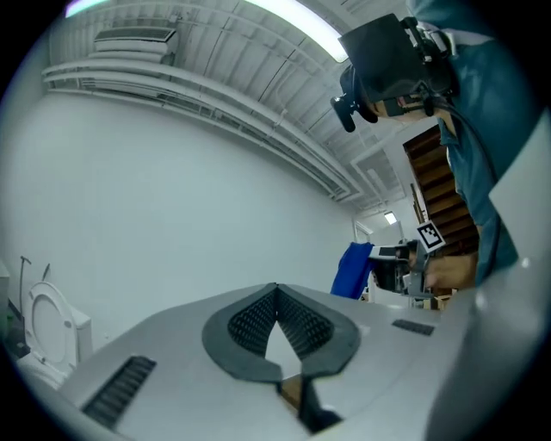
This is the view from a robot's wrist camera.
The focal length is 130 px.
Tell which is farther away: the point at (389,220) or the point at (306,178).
the point at (389,220)
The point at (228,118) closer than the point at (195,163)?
no
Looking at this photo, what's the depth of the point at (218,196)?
3.5 feet
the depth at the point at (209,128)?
4.0 feet
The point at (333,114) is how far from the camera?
4.1 feet
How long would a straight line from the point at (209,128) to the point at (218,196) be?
2.9 feet
